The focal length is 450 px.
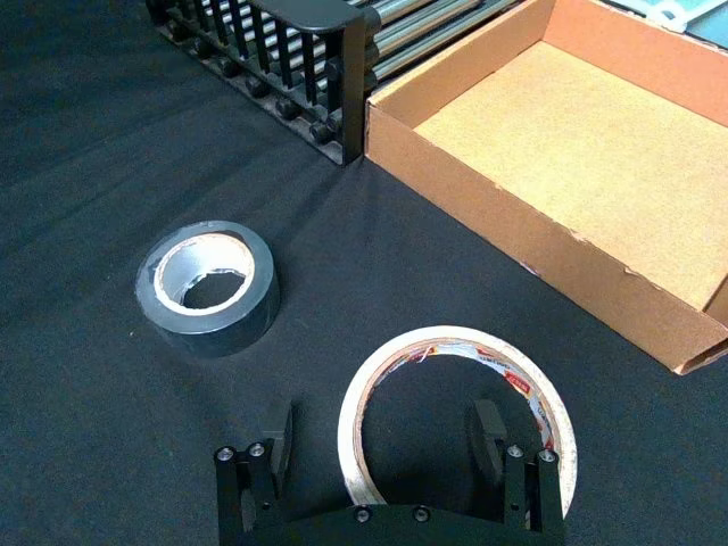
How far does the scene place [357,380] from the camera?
0.18 metres

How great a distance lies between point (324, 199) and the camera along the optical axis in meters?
0.25

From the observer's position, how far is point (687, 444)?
0.593ft

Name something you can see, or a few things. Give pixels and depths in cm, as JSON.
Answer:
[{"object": "white tape", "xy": [455, 413], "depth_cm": 18.6}]

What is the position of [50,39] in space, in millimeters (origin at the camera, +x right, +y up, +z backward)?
(-241, 184, -339)

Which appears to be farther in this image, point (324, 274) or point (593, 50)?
point (593, 50)

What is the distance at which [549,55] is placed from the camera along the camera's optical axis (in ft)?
1.11

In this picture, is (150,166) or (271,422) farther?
(150,166)

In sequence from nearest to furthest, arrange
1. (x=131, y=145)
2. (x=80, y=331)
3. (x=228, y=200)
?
(x=80, y=331) → (x=228, y=200) → (x=131, y=145)

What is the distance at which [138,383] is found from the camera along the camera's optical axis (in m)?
0.19

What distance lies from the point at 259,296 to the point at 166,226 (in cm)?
8.9

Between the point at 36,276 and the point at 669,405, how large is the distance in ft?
0.98

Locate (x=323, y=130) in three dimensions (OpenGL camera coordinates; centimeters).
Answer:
(-2.5, 8.8, -26.2)

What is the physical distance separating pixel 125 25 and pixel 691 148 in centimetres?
42.0

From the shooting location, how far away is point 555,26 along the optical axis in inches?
13.26

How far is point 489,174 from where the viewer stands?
0.870ft

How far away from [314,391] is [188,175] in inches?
6.02

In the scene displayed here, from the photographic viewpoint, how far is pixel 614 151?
279 mm
